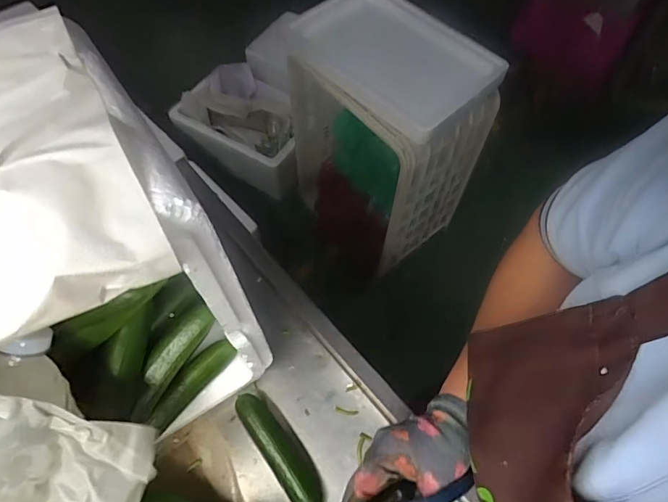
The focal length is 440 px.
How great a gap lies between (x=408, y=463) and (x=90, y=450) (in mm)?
223

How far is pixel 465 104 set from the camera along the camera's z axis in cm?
90.3

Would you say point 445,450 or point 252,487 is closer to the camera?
point 445,450

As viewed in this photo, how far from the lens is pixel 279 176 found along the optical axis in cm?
145.5

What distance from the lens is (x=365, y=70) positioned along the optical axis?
978 millimetres

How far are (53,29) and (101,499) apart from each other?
30.5 cm

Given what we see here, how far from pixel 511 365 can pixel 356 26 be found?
93.7cm

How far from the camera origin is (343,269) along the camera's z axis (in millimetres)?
1465

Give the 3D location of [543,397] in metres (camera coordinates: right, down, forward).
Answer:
(0.122, 0.085, 0.251)

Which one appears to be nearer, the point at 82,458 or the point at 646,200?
the point at 646,200

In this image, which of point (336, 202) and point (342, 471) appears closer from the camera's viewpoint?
point (342, 471)

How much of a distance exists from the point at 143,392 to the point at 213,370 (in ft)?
0.212

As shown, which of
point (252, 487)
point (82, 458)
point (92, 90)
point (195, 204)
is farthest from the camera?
point (252, 487)

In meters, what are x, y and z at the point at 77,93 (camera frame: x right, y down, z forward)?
(-0.140, -0.086, 0.249)

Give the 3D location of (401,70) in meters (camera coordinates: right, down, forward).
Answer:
(0.151, -0.402, 0.979)

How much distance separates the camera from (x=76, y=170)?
218 millimetres

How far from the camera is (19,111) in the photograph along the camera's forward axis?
24.2cm

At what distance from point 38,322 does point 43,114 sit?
113 millimetres

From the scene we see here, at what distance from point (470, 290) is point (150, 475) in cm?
130.5

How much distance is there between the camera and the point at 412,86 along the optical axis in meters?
0.950

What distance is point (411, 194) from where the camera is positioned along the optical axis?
1098 mm

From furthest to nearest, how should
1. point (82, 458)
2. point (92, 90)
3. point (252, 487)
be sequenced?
point (252, 487) → point (82, 458) → point (92, 90)

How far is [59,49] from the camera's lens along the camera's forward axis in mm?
267
